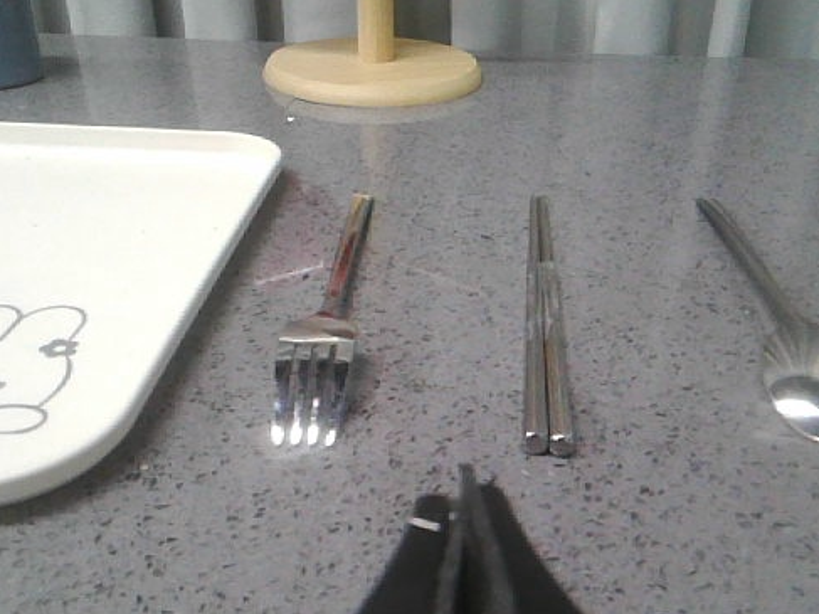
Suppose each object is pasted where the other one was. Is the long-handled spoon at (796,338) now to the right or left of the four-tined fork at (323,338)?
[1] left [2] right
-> [1] left
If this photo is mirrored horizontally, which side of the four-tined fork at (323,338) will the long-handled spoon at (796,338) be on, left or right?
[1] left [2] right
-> [1] left
